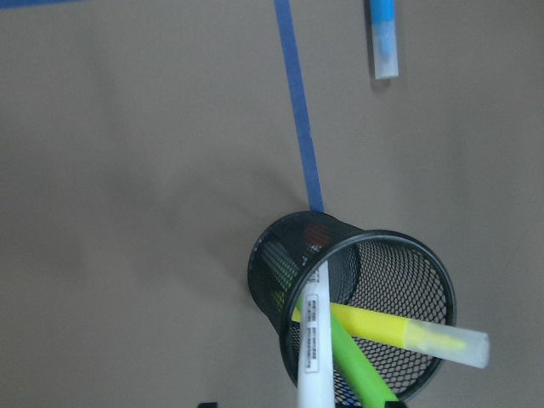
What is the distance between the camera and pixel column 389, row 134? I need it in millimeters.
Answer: 281 millimeters
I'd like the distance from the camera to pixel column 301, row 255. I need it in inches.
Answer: 7.9 inches
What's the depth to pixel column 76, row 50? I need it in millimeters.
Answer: 224 millimeters
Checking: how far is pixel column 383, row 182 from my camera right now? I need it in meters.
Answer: 0.284 meters
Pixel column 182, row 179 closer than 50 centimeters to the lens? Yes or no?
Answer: Yes
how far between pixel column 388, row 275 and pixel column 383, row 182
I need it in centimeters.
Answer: 7.1 centimeters
